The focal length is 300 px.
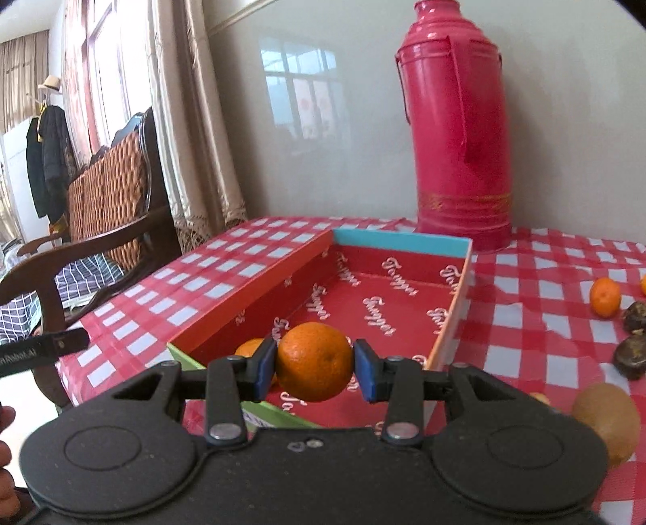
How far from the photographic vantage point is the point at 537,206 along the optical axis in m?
0.395

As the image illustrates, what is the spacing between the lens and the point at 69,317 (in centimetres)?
58.7

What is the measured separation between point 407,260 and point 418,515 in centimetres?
30.2

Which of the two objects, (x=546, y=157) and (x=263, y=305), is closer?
(x=263, y=305)

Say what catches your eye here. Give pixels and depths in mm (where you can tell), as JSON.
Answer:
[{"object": "kiwi", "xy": [608, 420]}, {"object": "pink thermos", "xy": [456, 121], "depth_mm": 294}]

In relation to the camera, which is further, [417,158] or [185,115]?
[185,115]

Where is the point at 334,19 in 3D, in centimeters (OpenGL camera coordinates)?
(3.6, 49.6, -42.9)

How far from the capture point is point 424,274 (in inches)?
12.33

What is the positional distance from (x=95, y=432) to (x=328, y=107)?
61.4 cm

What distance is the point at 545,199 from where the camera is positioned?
1.255ft

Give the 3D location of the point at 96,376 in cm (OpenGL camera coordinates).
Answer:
(-23.8, -11.1, -24.9)

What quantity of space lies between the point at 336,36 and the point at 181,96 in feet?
1.259

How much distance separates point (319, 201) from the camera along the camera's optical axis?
642mm

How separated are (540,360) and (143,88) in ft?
5.027

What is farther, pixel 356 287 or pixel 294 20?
pixel 294 20

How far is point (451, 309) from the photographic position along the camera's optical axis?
0.179 metres

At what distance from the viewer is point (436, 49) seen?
10.24 inches

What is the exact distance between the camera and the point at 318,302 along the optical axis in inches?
12.58
